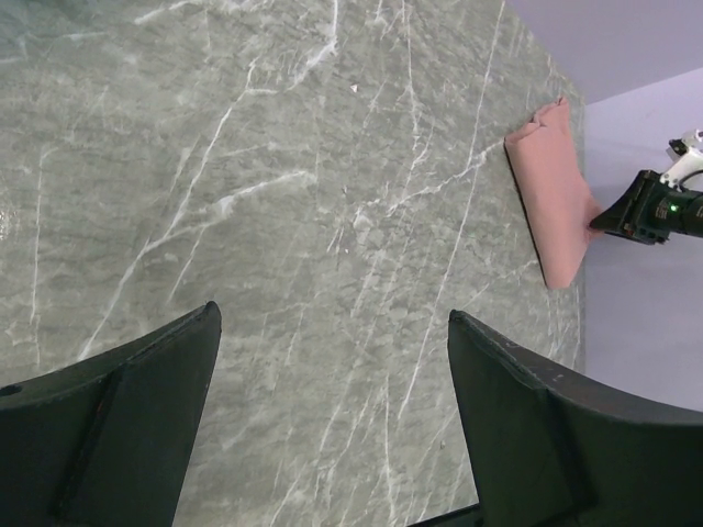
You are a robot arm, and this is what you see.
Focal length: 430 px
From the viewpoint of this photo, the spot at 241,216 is 0.321 m away.
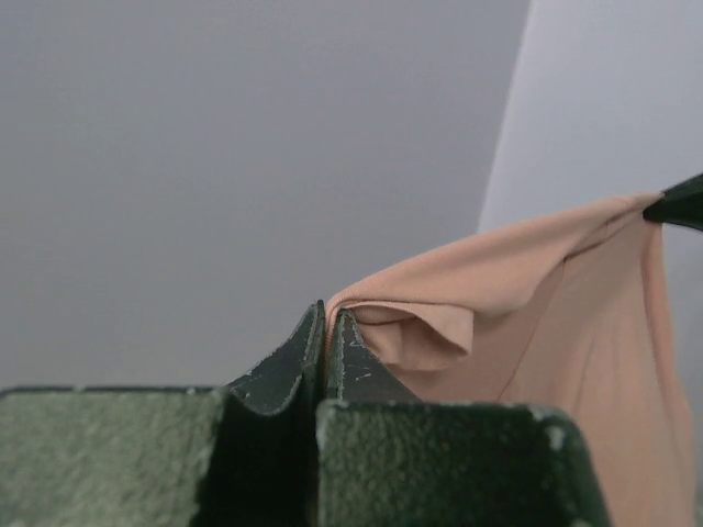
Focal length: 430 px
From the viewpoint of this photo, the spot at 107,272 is 0.497 m away.
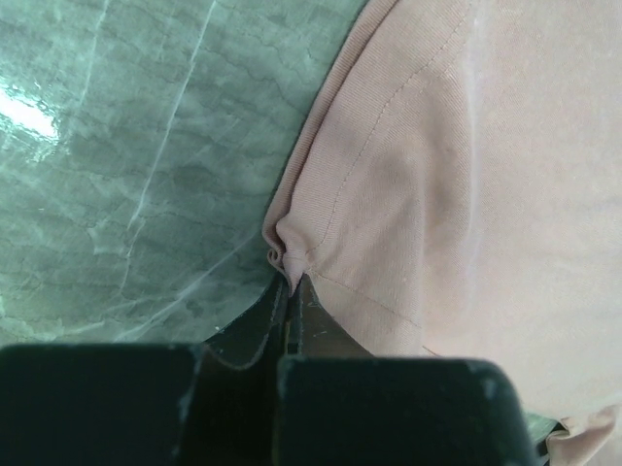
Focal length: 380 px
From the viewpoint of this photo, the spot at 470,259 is 0.185 m away.
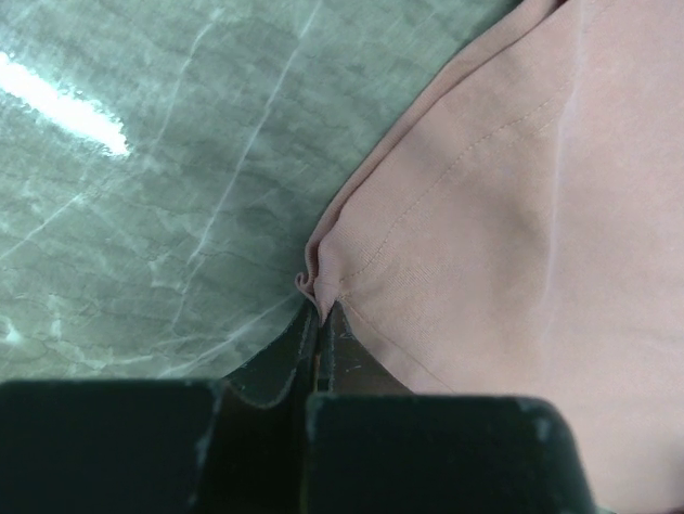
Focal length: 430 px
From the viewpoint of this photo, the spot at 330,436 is 0.031 m away.
